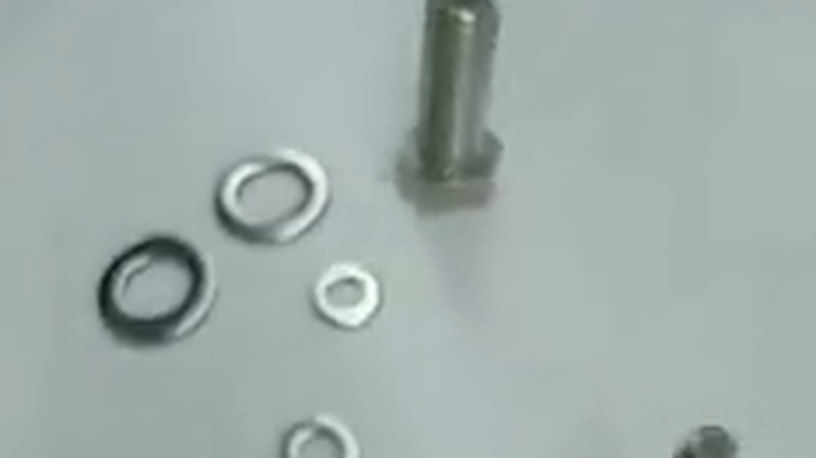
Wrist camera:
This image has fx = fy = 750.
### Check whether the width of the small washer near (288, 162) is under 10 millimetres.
No

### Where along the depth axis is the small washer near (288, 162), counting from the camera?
The camera is 23 centimetres from the small washer near (288, 162).

